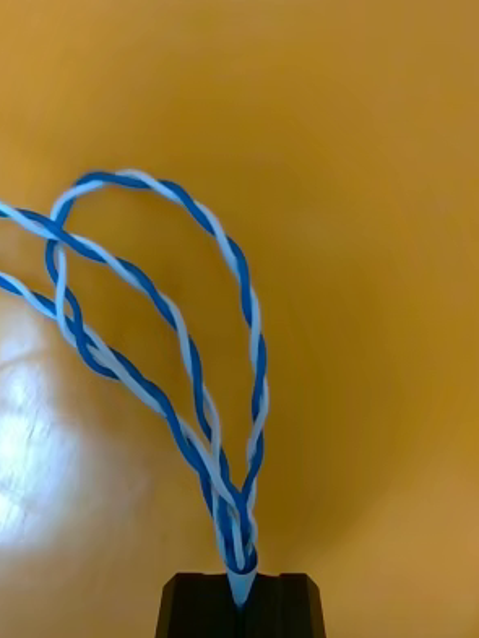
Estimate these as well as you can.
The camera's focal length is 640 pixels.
- line length pixel (163, 150) to pixel (73, 559) (meters): 0.078
- pixel (57, 461) depth estimate (meters): 0.113
- pixel (163, 150) depth from viewpoint (meters): 0.091
- pixel (293, 129) camera distance (meters): 0.089
- measured distance pixel (57, 461) to pixel (413, 619) (meters): 0.075
- pixel (322, 47) to pixel (293, 129) dist (meters): 0.012
- pixel (322, 47) camera range (meters): 0.085
- pixel (413, 619) depth estimate (meters): 0.128
